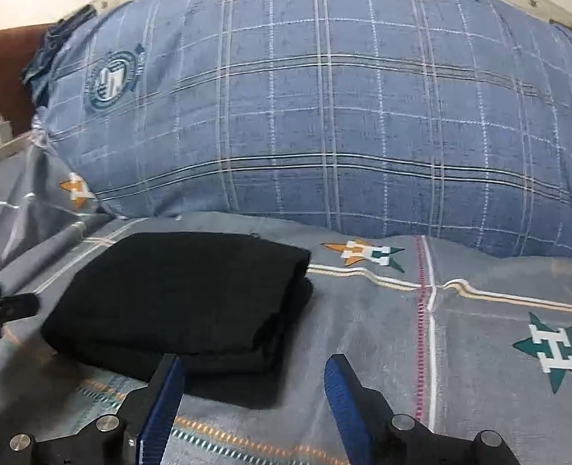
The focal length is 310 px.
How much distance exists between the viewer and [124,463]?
0.053m

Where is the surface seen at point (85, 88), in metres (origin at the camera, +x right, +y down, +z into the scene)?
(-0.382, -0.306, 0.490)

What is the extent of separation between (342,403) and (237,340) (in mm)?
100

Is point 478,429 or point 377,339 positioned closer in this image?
point 478,429

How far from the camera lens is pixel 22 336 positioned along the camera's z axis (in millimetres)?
227

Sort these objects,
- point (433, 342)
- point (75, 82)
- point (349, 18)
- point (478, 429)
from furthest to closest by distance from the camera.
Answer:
point (75, 82), point (349, 18), point (433, 342), point (478, 429)

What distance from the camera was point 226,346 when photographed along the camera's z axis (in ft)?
0.568

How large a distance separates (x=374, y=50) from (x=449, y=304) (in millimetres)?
354

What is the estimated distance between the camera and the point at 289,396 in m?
0.192

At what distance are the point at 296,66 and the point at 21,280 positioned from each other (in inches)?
19.24

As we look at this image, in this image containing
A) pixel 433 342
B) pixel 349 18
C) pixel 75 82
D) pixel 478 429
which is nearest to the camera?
pixel 478 429

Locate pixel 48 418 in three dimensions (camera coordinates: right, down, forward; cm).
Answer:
(-17.6, 13.4, 15.4)

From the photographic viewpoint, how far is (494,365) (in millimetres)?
201

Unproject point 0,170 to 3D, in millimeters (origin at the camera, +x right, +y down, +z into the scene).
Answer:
(-485, -135, 374)

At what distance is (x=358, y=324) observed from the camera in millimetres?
253

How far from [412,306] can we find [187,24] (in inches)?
21.14

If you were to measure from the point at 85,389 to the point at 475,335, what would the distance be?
13.00 inches

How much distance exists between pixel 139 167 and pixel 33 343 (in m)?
0.356

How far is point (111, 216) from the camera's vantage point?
0.520 metres

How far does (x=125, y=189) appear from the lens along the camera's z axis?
51.5 cm

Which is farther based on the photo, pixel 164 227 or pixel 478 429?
pixel 164 227

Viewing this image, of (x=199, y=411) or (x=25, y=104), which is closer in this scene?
(x=199, y=411)

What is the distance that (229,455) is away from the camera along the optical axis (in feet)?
0.501
